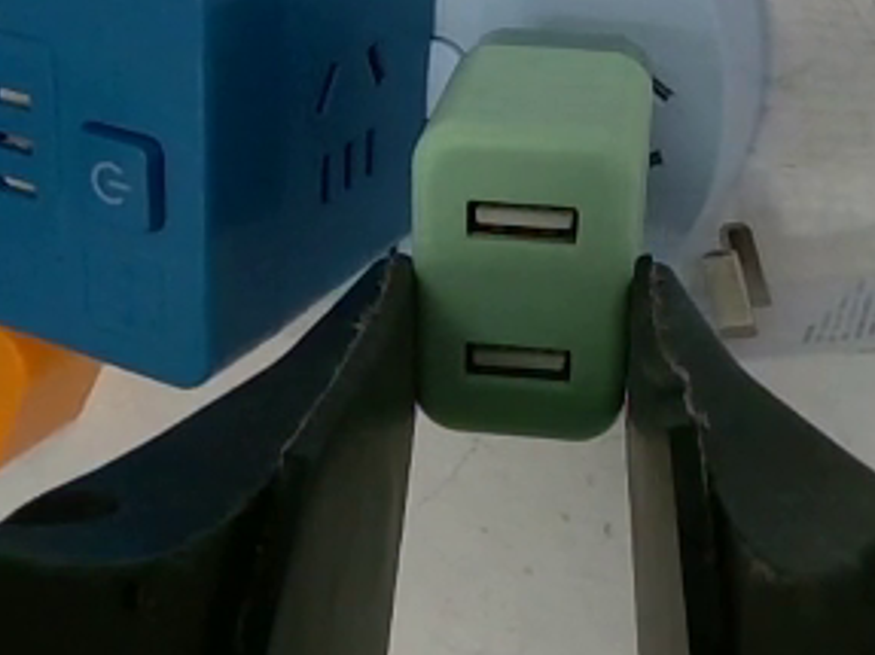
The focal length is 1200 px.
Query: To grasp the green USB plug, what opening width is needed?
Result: Approx. 2.6 cm.
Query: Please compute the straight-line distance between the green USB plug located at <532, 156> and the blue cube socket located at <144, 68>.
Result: Approx. 5.1 cm.
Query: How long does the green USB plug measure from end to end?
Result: Approx. 5.3 cm.
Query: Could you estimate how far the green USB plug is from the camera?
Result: Approx. 13.1 cm.
